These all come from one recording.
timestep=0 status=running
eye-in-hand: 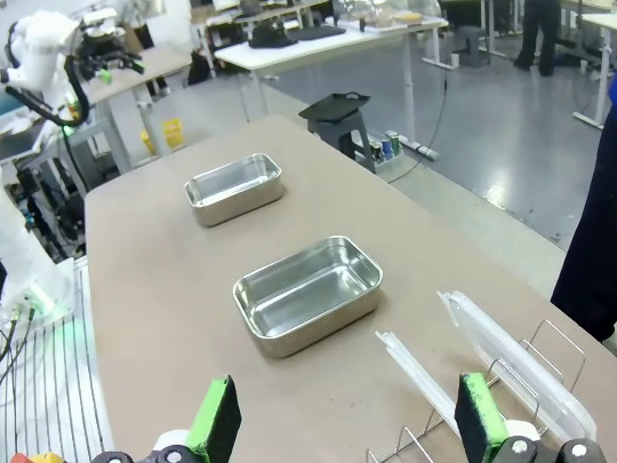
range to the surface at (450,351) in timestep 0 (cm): 47.7
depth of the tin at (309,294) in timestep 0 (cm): 59.9
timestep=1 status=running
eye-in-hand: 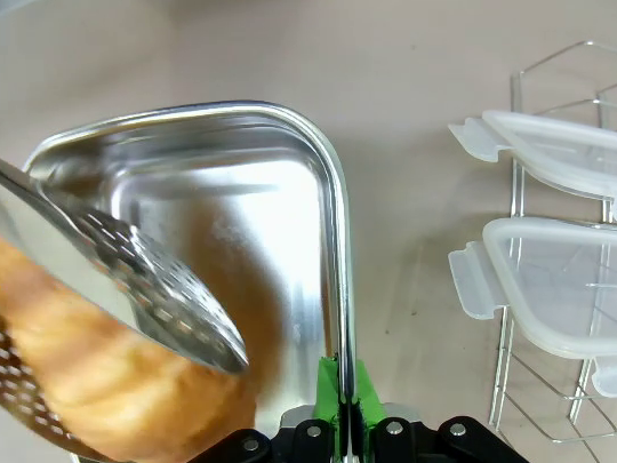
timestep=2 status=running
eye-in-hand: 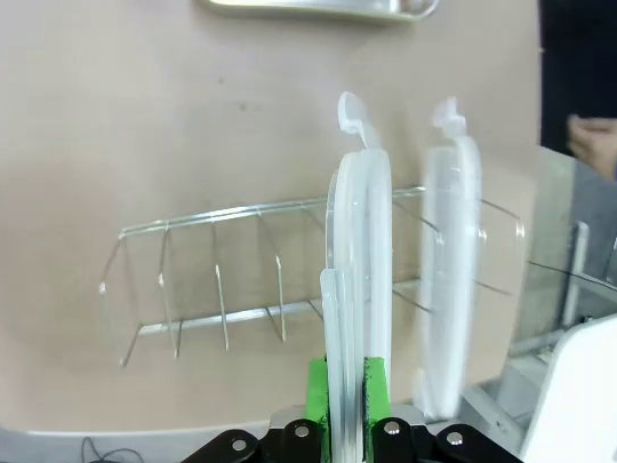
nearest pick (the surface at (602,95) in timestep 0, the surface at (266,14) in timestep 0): surface at (602,95) in timestep 0
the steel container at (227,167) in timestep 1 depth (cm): 27.6
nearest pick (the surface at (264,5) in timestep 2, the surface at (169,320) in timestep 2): surface at (264,5) in timestep 2
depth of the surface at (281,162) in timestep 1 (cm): 27.3
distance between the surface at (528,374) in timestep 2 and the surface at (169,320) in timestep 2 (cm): 170.8
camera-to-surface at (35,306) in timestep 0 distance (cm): 82.9
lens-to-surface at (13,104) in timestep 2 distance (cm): 26.8
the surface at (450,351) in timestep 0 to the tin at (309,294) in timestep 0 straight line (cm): 22.1
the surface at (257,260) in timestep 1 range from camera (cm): 28.3
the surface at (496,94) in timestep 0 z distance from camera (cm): 330.2
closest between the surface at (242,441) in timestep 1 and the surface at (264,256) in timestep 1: surface at (242,441) in timestep 1
